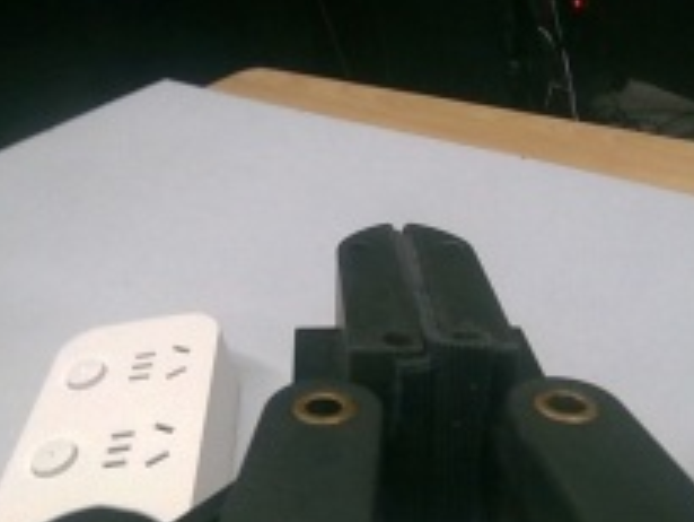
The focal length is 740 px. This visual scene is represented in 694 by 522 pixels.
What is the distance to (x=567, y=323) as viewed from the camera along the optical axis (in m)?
0.312

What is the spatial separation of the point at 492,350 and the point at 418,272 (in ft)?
0.065

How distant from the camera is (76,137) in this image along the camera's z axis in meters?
0.619

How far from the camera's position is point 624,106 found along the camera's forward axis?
2195 mm

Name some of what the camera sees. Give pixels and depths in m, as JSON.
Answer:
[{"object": "power strip", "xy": [99, 445], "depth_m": 0.250}]

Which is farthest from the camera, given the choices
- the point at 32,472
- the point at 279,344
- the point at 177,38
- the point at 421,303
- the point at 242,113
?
the point at 177,38

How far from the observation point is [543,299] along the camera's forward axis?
0.328 metres

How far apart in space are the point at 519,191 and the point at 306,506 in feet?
1.220

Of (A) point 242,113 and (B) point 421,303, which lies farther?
(A) point 242,113

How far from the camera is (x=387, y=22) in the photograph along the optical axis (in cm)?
166.2

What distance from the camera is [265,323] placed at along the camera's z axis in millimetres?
348

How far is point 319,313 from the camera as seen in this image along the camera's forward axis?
348 millimetres

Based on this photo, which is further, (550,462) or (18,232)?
(18,232)

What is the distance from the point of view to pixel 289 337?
13.26 inches

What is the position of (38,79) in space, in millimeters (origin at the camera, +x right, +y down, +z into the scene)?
(-386, -227, 899)

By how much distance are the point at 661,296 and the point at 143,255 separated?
27.2cm

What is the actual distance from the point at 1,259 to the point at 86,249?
0.056 m

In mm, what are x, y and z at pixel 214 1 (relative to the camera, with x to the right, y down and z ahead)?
(-229, -449, 1253)
